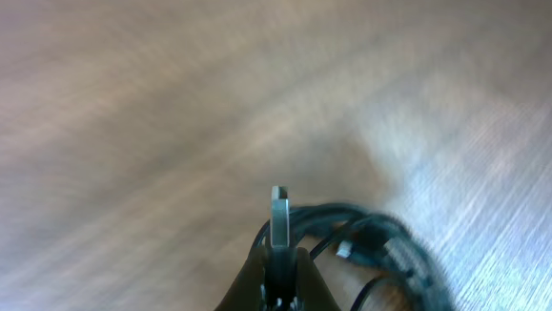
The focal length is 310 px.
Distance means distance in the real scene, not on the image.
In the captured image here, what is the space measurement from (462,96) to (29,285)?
0.33 metres

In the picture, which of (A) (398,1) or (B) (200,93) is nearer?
(B) (200,93)

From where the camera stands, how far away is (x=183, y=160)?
7.14 inches

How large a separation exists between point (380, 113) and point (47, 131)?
21.7cm

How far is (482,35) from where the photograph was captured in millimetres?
320

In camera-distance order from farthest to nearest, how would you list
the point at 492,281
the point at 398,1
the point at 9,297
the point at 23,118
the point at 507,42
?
the point at 507,42 > the point at 398,1 > the point at 492,281 > the point at 23,118 > the point at 9,297

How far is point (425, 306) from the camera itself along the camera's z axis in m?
0.17

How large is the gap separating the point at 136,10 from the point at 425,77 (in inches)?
9.36

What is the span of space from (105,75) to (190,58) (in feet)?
0.18

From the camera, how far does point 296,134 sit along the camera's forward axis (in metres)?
0.21

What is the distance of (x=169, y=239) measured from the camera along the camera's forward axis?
0.16 meters

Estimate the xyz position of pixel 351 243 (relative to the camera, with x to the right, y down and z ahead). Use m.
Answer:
(0.044, 0.052, 0.181)

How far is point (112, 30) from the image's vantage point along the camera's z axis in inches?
8.10

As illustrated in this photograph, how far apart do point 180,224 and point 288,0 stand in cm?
20.5

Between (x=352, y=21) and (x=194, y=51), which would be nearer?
(x=194, y=51)

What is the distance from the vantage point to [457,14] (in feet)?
1.06

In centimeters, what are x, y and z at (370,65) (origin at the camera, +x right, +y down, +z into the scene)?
(7.9, -7.5, 25.6)

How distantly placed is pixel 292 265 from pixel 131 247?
10.9 cm

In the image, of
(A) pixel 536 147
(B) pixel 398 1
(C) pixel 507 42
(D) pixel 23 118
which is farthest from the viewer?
(C) pixel 507 42

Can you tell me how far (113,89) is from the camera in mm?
189

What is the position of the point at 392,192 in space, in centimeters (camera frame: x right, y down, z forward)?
(7.9, 2.5, 20.9)

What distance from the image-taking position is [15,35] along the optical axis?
187 mm

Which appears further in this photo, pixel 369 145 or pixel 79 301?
pixel 369 145
